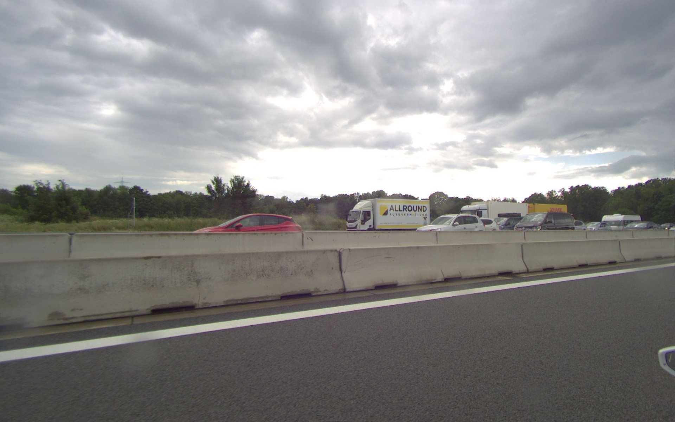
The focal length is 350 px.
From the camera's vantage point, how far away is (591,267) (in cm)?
1025

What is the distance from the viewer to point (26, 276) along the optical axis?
4476 mm

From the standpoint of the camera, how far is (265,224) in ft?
42.1

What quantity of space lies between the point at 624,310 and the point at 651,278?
170 inches

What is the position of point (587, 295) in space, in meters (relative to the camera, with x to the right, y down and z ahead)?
(4.71, 1.50, 6.59)

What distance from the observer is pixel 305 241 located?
37.2 ft

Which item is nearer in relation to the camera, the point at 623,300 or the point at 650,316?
the point at 650,316

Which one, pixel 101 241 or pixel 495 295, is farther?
pixel 101 241

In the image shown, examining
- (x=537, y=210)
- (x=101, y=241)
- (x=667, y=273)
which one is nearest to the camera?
(x=101, y=241)

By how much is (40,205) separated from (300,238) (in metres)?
48.4

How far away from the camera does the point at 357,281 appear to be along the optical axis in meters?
6.93

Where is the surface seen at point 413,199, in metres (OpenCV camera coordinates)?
(6.74, -1.20, 31.53)

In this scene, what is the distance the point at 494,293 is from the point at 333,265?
3201 millimetres

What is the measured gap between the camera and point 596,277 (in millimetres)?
8653

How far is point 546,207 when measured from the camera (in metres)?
45.8

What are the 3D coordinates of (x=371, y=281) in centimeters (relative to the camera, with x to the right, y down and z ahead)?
(63, 133, 707)

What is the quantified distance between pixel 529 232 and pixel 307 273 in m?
15.2

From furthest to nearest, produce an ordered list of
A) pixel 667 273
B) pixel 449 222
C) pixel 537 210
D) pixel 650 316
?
pixel 537 210 > pixel 449 222 > pixel 667 273 > pixel 650 316

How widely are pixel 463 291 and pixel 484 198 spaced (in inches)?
1465

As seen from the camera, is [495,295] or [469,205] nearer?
[495,295]

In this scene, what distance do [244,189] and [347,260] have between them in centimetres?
5184

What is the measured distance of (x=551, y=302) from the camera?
607 cm

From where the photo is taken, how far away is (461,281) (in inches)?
299
